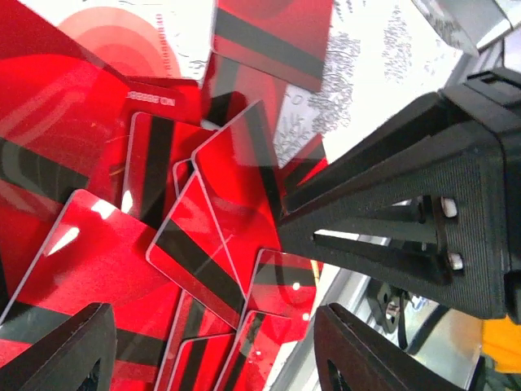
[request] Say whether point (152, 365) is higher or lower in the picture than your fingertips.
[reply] lower
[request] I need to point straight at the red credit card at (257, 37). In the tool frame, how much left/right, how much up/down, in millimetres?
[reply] 19 millimetres right; 69 millimetres up
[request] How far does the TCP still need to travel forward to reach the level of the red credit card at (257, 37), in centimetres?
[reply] about 10.8 centimetres
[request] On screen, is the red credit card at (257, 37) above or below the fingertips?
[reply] above
